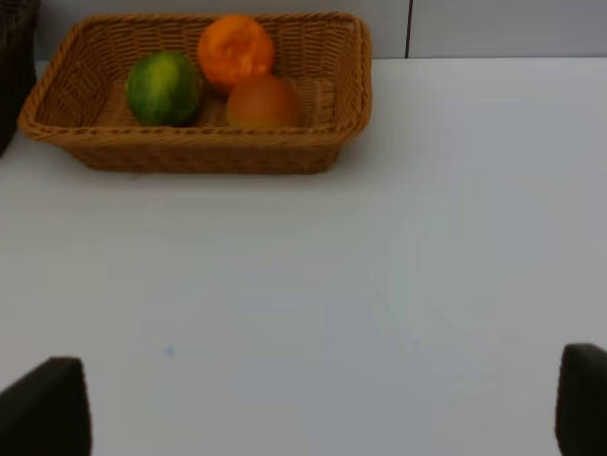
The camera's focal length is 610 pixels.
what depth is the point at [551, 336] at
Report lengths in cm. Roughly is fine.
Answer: It's roughly 39 centimetres from the lens.
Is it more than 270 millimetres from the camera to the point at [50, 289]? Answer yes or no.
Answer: Yes.
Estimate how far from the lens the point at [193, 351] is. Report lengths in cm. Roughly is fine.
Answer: The camera is 40 centimetres from the point at [193, 351].
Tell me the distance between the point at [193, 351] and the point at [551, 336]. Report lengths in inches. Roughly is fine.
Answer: Just about 9 inches.
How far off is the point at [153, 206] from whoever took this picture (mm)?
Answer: 499 millimetres from the camera.
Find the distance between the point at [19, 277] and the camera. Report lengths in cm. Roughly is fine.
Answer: Its depth is about 46 centimetres.
